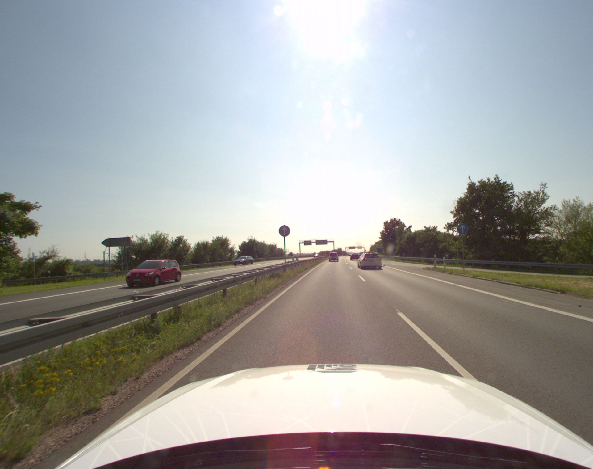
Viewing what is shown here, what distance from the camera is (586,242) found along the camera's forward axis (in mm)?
23692

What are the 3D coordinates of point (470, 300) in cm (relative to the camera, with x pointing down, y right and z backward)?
(195, 523, -837)

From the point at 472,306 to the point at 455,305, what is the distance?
0.44 m

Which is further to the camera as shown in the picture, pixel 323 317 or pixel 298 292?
pixel 298 292

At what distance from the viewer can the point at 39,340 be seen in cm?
368

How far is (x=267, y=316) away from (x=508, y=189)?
33.7 meters

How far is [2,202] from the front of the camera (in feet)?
58.5

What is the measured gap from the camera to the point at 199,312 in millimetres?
6760

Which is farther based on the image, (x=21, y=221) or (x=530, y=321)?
(x=21, y=221)

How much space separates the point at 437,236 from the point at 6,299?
138 ft

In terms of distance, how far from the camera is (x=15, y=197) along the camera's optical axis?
18.3 metres

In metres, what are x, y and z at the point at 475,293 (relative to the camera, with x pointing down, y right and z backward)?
(2.01, 6.22, -9.67)

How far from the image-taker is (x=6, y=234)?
19.2m

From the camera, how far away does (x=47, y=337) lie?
3792mm

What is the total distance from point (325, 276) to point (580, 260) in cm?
2388

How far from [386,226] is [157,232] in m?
46.6

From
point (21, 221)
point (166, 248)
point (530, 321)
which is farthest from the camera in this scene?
point (166, 248)

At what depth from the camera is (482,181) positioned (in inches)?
1311

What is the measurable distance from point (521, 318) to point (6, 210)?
23.2 m

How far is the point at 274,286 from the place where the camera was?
1283cm

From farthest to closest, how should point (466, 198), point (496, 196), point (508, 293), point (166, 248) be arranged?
point (166, 248) → point (466, 198) → point (496, 196) → point (508, 293)

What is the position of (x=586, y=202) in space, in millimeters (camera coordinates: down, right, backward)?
(-3944, 35953, -33674)

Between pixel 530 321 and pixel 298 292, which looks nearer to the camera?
pixel 530 321
